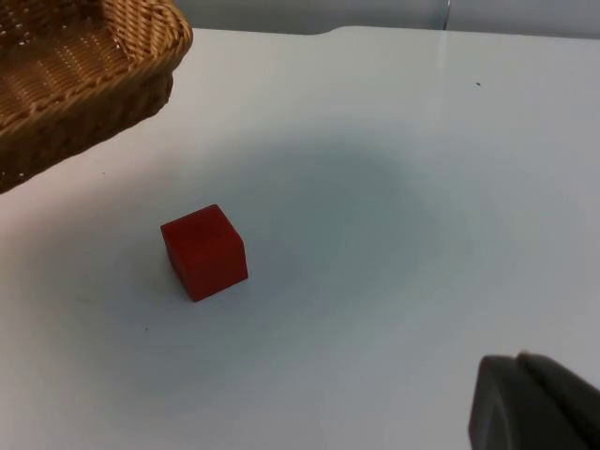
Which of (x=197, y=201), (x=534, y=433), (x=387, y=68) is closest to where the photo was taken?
(x=534, y=433)

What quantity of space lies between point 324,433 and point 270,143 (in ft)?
1.01

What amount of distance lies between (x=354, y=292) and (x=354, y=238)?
0.06m

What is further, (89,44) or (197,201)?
(197,201)

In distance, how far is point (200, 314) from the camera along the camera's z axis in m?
0.45

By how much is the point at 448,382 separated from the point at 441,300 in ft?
0.23

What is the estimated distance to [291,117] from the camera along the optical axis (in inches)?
24.15

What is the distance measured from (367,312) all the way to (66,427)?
0.23 meters

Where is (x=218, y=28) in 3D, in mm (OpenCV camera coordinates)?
(-112, -297, 803)

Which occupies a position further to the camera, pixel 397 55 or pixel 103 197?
pixel 397 55

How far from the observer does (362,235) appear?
50.2cm

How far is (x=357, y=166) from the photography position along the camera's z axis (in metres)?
0.56

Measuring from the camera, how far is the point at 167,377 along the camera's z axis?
1.360 ft

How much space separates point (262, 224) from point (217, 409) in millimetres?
175

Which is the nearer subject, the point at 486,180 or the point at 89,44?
the point at 89,44

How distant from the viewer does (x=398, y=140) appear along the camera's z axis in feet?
1.93

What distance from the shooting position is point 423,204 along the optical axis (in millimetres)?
526

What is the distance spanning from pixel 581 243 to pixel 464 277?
0.11 metres

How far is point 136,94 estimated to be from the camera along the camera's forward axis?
0.39 m

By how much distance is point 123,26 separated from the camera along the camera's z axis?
44.9cm

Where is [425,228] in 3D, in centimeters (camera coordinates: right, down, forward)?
(11.2, -1.2, 50.7)

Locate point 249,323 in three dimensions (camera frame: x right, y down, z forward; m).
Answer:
(-0.038, 0.064, 0.443)

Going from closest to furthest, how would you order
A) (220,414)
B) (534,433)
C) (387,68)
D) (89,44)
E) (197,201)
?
(534,433), (220,414), (89,44), (197,201), (387,68)
